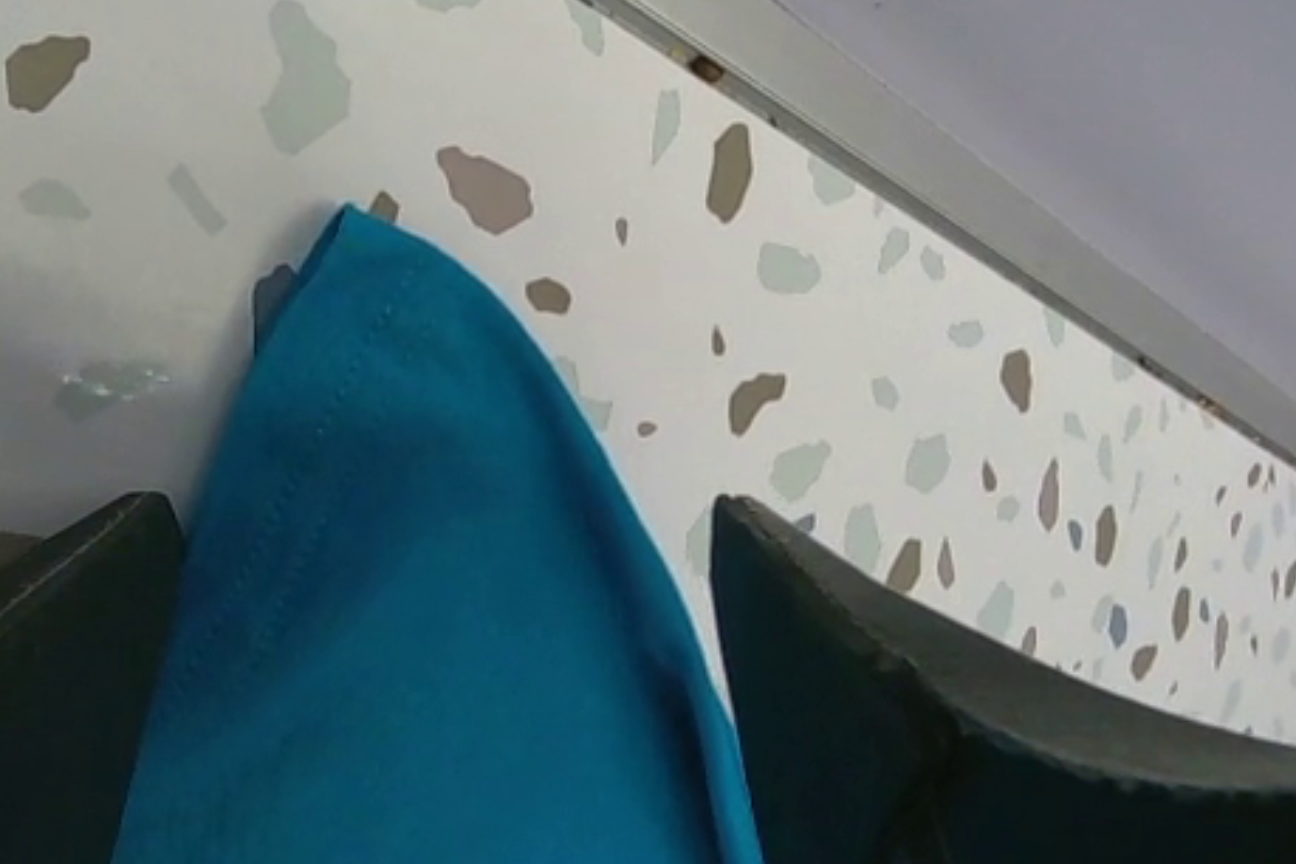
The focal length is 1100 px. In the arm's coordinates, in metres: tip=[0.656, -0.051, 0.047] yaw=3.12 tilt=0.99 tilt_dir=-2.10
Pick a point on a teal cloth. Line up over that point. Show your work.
Teal cloth: pixel (439, 772)
Going straight down, the gripper lands at: (346, 494)
Offset right in the image ~ 0.018 m
Offset up in the image ~ -0.049 m
Image right, in the arm's axes = (cos(yaw), sin(yaw)) = (cos(3.12), sin(3.12)) = (-1.000, 0.022)
Image up, in the arm's axes = (-sin(yaw), cos(yaw)) = (-0.022, -1.000)
Move = offset right * image right + offset up * image up = 0.018 * (-1.000, 0.022) + (-0.049) * (-0.022, -1.000) = (-0.017, 0.049) m
Target = tip + move = (0.656, -0.051) + (-0.017, 0.049) = (0.639, -0.002) m
Distance to move = sqrt((-0.017)**2 + 0.049**2) = 0.052 m
Already lined up (within 0.02 m)? 0.052 >= 0.02, so no
